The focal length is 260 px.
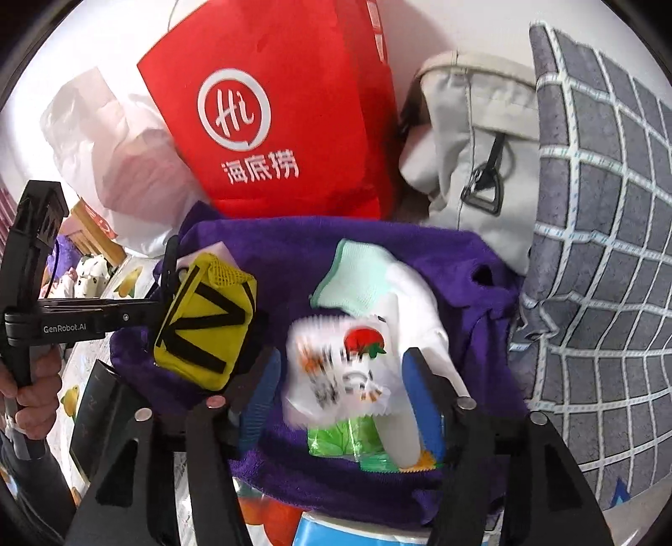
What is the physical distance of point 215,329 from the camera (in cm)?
18.9

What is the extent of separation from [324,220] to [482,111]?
167mm

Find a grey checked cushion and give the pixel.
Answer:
[600,252]

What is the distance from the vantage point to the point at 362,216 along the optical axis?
23.7cm

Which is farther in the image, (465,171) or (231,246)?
(231,246)

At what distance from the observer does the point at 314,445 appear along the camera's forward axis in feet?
0.42

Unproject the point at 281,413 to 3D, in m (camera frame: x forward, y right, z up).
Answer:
(0.164, -0.042, -0.090)

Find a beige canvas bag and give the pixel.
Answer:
(474, 138)

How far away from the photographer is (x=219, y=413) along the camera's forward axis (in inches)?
2.68

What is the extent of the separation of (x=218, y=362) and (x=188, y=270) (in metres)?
0.09

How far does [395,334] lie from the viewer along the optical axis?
5.61 inches

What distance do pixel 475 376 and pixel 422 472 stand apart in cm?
6.5

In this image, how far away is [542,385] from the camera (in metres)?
0.11

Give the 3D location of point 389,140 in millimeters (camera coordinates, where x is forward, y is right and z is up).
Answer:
(211, 45, 134)

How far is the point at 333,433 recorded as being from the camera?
0.13 meters

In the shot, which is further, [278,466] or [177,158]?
[177,158]

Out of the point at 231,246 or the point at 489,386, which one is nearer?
the point at 489,386

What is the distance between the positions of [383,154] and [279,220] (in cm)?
12.1

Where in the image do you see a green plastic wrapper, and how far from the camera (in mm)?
[336, 441], 127 mm

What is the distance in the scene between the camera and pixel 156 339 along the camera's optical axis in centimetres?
16.9
